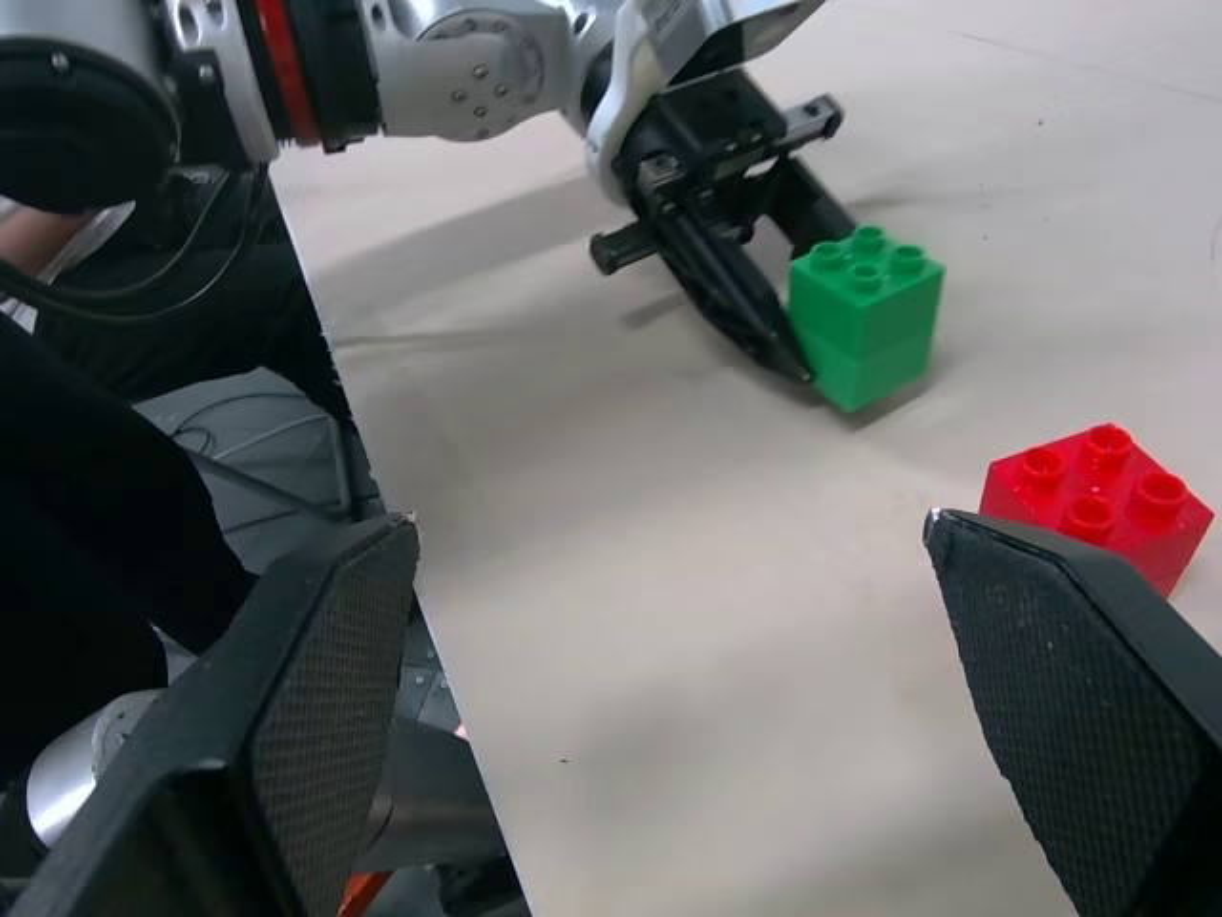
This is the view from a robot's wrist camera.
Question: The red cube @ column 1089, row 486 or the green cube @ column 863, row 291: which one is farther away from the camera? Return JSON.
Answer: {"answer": "green cube"}

